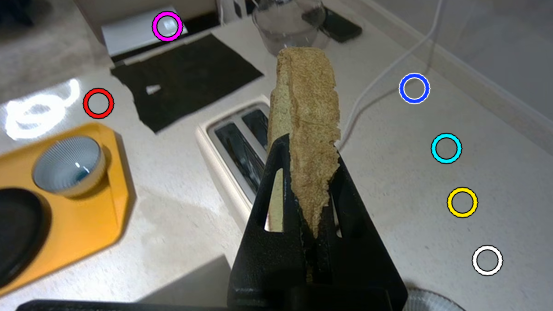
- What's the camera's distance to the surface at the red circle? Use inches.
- about 26.7 inches
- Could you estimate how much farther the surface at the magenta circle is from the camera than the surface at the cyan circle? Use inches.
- about 51.8 inches
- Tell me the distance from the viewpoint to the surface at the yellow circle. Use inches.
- about 19.3 inches
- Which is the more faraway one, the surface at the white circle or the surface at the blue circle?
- the surface at the blue circle
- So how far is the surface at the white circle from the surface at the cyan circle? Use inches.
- about 8.1 inches
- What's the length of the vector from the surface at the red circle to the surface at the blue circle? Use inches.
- about 27.9 inches
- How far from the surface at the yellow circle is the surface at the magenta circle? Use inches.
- about 75.5 inches
